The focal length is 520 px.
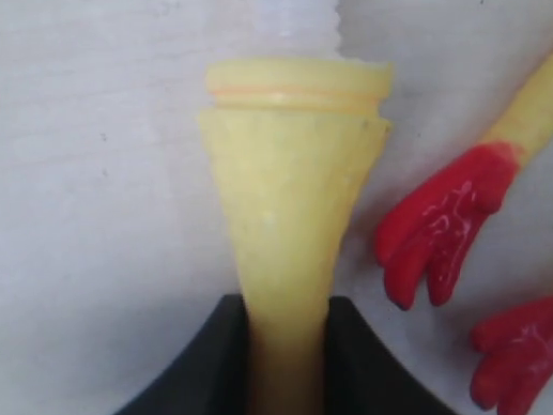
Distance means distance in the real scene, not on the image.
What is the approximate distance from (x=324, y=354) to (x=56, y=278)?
0.201ft

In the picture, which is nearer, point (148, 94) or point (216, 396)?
point (216, 396)

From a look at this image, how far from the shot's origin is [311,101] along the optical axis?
9.2 cm

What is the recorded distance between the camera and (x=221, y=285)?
0.13 m

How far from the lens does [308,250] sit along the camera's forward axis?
3.91 inches

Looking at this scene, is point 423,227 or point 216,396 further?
point 423,227

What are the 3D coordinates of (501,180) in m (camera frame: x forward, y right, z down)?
(0.129, 0.055, -0.007)

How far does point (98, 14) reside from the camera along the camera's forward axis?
11.3 centimetres

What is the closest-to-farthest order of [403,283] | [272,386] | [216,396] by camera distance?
[216,396] → [272,386] → [403,283]

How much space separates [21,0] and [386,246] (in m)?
0.10

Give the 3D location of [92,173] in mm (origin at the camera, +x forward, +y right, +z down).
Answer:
(117, -41, -7)

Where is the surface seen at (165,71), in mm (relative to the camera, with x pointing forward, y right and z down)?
(118, -25, -31)

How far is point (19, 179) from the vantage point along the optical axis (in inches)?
4.49

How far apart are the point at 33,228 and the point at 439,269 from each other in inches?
3.76

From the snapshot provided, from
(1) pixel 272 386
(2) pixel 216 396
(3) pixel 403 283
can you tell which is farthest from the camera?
(3) pixel 403 283

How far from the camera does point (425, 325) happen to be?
14.5cm

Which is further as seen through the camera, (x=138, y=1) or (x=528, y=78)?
(x=528, y=78)

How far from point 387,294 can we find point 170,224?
0.06 m

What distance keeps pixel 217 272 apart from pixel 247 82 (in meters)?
0.05

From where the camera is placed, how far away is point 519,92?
0.444 ft

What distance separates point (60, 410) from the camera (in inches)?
4.86

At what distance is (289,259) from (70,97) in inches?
2.34

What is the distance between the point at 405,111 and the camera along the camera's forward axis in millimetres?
134
